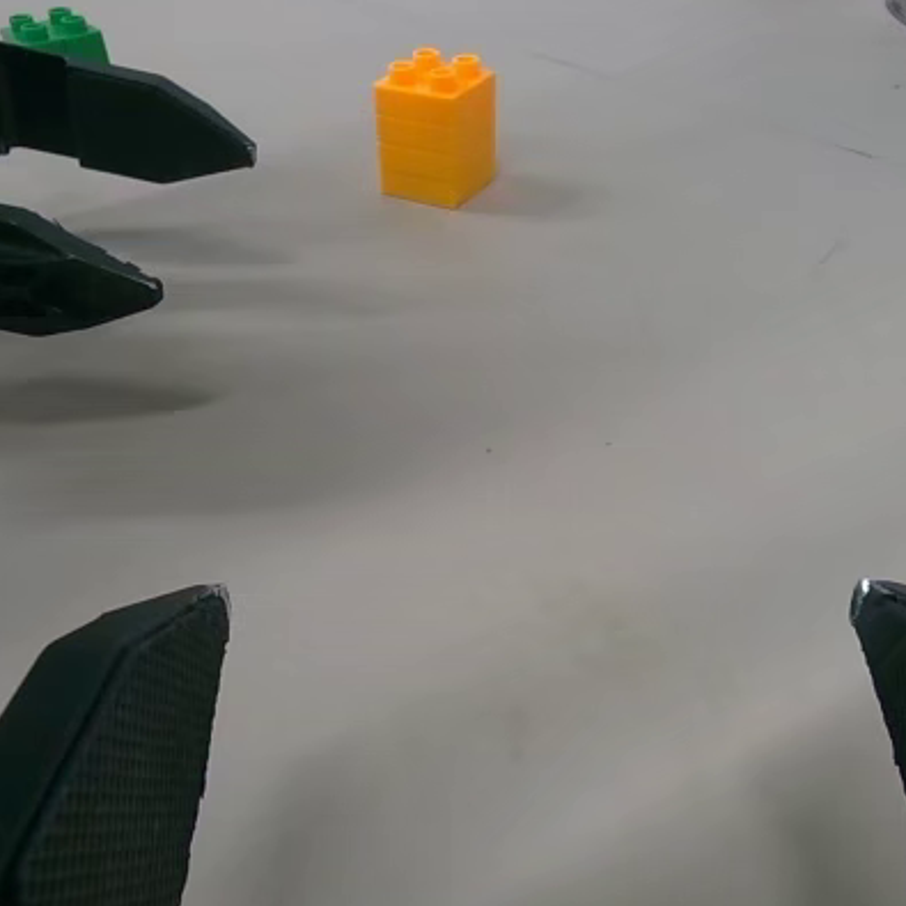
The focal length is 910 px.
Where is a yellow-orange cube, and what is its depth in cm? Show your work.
Pixel: (434, 102)
Opposite edges: (434, 49), (434, 205)
Span in the image = 205 - 49 = 156 px
Real span: about 4.8 cm
Distance from the camera = focal length * real span / span in the image = 910 * 4.8 / 156 = 28.0 cm
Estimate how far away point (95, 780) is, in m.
0.067
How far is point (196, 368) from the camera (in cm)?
22.8
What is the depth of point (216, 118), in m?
0.236
